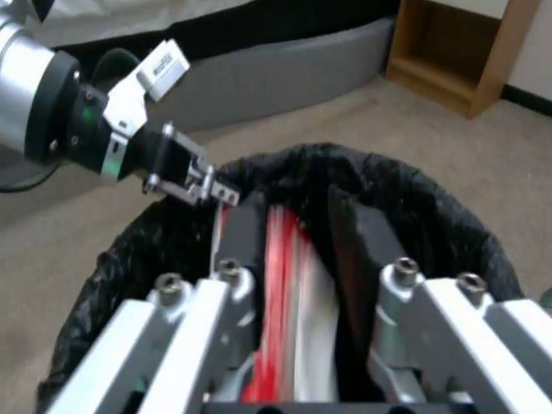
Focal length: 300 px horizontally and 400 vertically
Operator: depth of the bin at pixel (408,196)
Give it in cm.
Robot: Around 22.1 cm.
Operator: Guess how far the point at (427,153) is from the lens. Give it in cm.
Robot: Estimated at 100.2 cm.
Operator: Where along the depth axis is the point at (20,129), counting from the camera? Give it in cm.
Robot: Roughly 20.6 cm from the viewpoint.
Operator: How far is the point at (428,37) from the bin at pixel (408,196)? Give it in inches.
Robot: Around 60.7 in, point to point.
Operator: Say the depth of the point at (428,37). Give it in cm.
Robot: 147.4 cm from the camera.
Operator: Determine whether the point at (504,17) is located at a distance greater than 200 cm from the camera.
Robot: no
